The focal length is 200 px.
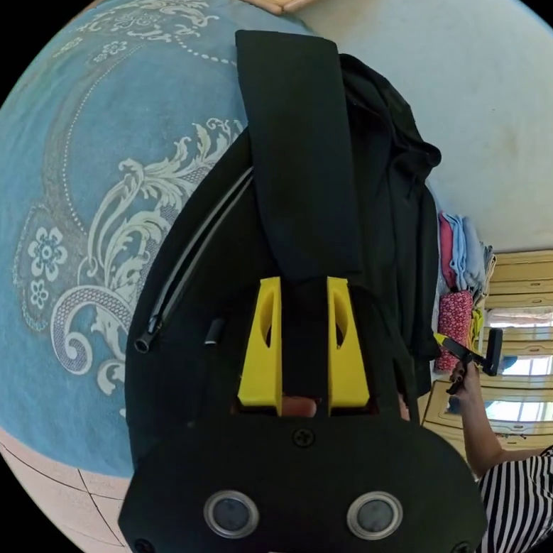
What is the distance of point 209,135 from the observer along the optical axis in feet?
0.68

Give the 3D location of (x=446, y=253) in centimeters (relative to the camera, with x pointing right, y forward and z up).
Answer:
(93.6, 84.8, 14.4)

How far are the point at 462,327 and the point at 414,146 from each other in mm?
860

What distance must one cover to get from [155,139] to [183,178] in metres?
0.06

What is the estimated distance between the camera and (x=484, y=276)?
0.76 metres

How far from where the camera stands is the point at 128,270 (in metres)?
0.16

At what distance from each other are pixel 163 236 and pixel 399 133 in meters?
0.67

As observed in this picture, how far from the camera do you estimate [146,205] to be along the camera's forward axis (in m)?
0.17

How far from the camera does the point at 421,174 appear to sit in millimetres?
538

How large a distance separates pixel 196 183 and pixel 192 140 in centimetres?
5.9

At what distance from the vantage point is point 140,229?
0.17 meters

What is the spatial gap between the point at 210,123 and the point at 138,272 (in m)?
0.20

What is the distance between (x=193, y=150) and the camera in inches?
7.71

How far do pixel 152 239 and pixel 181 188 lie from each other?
6.1cm

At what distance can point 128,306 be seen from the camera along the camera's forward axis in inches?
6.05

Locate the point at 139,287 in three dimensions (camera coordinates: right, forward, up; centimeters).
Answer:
(-12.6, 16.1, -0.8)

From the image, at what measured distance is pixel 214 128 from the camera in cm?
20.9

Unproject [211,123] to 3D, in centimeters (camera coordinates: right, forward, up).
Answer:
(-8.9, 20.7, 19.3)
